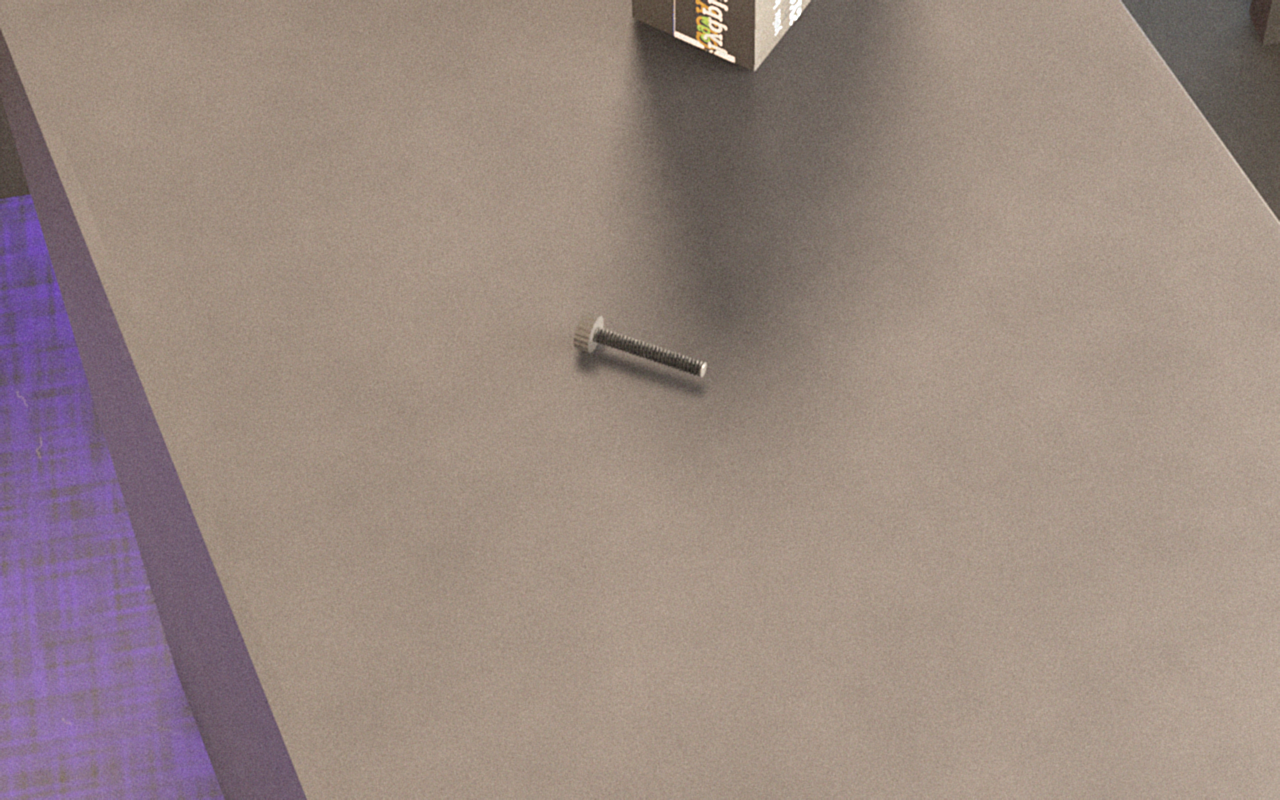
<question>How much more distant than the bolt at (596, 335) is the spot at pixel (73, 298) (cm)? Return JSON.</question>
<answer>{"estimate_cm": 22.1}</answer>
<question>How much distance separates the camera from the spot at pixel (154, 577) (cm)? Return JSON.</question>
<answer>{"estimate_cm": 108.7}</answer>
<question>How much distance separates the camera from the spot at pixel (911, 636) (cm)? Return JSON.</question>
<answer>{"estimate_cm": 65.8}</answer>
